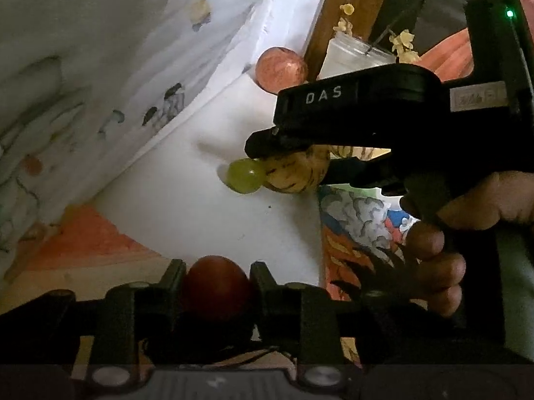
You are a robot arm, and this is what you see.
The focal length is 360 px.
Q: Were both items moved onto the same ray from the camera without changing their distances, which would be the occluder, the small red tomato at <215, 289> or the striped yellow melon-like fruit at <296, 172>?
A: The small red tomato
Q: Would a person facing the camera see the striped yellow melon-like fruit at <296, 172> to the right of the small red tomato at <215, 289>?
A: No
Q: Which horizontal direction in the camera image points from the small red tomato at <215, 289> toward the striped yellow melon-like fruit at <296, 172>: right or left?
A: Right
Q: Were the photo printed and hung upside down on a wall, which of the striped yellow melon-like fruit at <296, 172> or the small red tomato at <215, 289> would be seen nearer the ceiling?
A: The small red tomato
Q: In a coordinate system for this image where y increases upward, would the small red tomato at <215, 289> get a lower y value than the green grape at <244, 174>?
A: Yes
